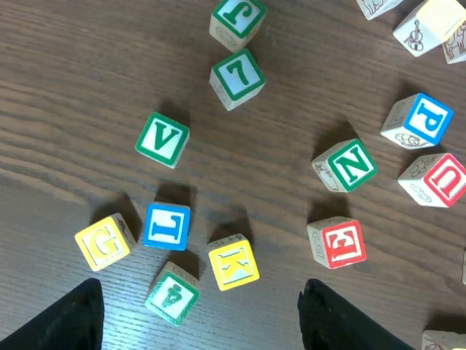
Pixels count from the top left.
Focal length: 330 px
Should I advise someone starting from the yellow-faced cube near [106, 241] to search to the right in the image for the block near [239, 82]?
yes

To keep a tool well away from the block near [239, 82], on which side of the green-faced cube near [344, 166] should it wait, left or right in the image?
right

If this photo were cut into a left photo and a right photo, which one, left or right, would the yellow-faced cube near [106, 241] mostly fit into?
left

